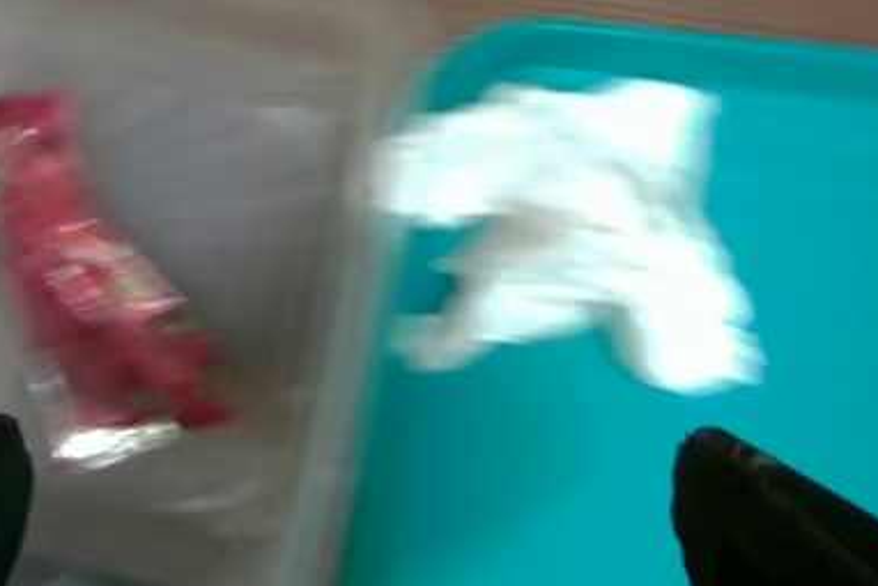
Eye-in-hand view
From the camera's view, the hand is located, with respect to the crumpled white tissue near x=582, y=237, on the left.
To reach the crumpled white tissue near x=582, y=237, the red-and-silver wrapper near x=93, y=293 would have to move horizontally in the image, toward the right.
